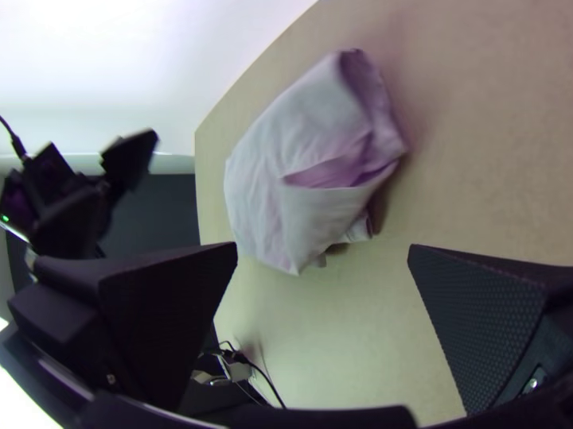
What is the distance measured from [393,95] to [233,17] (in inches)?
12.16

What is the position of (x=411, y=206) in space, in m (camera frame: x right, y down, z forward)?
(0.103, -0.005, 0.211)

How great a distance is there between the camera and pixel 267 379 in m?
0.546

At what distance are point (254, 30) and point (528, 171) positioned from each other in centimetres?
44.4

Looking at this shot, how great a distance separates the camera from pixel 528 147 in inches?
4.74

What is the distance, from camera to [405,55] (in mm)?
191

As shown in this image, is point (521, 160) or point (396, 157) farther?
point (396, 157)

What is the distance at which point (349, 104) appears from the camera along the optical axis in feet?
0.669

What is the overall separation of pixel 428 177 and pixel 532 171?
86mm

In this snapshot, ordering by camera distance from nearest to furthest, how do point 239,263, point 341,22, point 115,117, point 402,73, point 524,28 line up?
point 524,28 < point 402,73 < point 341,22 < point 239,263 < point 115,117

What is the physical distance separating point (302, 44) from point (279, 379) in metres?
0.594

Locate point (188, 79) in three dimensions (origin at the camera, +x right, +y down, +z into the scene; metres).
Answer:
(-0.231, -0.294, 0.533)

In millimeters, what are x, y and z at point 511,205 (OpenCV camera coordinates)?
(148, -1, 137)

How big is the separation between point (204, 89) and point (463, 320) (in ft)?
2.219

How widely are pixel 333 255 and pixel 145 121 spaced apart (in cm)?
75.5

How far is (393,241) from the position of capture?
23.1 cm

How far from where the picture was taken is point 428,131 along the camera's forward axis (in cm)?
18.7

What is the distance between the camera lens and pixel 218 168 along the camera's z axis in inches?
24.96

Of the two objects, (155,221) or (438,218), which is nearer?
(438,218)

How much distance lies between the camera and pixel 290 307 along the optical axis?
0.405m

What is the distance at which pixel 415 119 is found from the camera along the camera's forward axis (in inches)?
7.72

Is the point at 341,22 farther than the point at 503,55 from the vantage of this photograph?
Yes

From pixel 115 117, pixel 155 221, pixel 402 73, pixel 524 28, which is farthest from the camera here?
pixel 155 221
